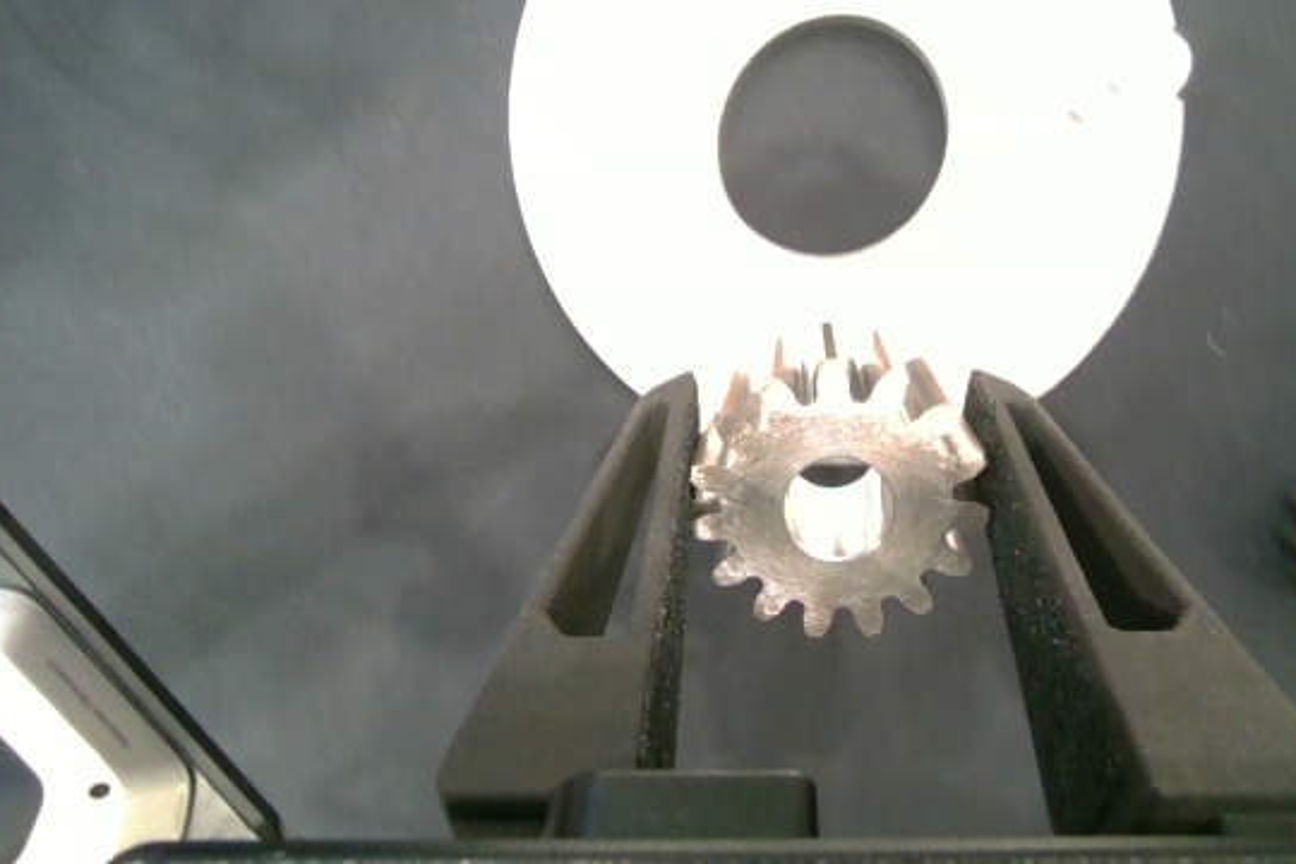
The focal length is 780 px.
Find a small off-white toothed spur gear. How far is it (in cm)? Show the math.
Location: (838, 452)
Opposite edges: (694, 482), (966, 482)
Size in the image = 966 - 694 = 272 px
Physical size: about 3.6 cm
Distance = focal length * physical size / size in the image = 780 * 3.6 / 272 = 10.3 cm
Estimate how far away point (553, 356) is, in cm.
18.6
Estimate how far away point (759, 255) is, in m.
0.172
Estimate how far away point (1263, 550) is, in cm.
18.1
